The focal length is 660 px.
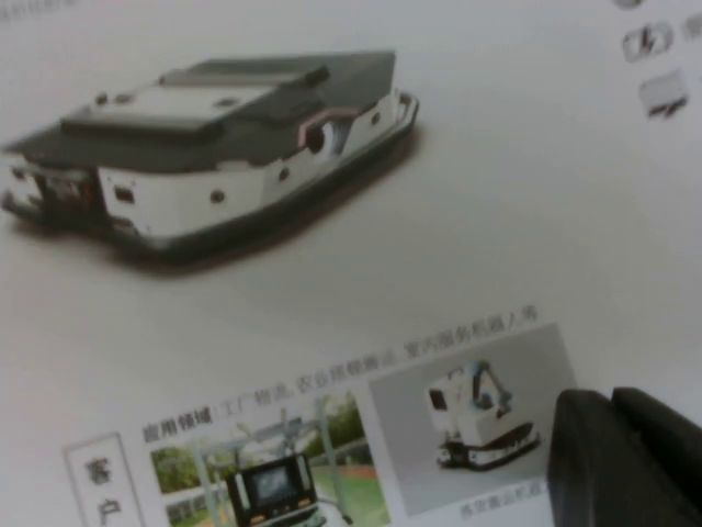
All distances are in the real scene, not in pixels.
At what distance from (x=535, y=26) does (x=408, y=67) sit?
0.026 metres

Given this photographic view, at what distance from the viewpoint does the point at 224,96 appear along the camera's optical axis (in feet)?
0.423

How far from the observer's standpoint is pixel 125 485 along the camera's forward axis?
0.114 m

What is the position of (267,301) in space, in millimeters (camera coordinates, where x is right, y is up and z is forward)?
(-15, -5, 121)

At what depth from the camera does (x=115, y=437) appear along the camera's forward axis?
0.116m

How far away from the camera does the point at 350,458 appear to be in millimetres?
116

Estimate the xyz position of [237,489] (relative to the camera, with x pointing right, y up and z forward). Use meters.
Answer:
(-0.019, -0.037, 0.115)

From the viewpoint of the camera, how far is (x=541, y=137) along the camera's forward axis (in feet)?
0.415

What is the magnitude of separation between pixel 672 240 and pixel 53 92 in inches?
4.78

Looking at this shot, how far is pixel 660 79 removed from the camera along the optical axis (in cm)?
12.8

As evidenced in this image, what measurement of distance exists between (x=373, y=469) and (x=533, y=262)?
4.7 centimetres

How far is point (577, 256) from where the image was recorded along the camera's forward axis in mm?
122

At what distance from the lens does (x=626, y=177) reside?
0.409 feet

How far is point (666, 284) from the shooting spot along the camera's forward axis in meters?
0.121

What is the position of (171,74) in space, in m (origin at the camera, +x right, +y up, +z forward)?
(-0.035, 0.039, 0.132)

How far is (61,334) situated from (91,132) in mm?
39

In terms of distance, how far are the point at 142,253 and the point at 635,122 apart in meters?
0.097

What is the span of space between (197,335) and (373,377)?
3.3cm
